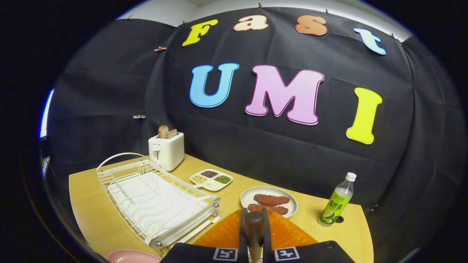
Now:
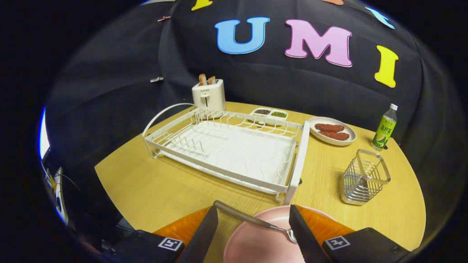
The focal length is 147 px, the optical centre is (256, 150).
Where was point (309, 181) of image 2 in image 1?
hidden
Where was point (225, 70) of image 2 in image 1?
[192, 122]
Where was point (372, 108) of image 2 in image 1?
[337, 174]
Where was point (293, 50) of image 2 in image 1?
[254, 106]
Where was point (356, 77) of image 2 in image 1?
[321, 136]
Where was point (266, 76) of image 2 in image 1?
[225, 135]
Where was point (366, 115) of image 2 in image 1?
[330, 181]
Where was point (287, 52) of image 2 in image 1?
[247, 109]
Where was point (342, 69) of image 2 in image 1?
[305, 127]
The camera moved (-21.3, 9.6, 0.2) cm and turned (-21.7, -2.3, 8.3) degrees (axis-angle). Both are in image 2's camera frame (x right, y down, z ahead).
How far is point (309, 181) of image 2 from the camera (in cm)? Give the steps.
Match in image 1: hidden, so can't triangulate
Estimated depth ≈ 31.6 cm
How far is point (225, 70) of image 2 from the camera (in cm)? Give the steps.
Match in image 1: (192, 122)
Lens distortion: too large to triangulate
Estimated depth ≈ 66.8 cm
